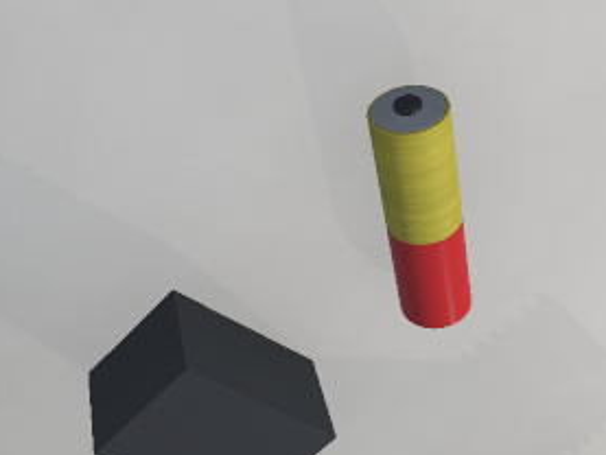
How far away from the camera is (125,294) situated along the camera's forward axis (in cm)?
19.3

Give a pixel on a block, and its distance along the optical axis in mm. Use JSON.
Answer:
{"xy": [206, 405], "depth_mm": 188}

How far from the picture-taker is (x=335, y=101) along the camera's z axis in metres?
0.175

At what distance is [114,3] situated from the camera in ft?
0.501

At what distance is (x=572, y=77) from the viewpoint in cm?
18.3

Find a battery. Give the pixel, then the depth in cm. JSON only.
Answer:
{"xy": [421, 202], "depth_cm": 17.6}

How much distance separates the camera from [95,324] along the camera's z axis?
0.197 m

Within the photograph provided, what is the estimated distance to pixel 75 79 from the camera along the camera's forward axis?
0.525ft

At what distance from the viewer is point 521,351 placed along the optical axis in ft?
0.761
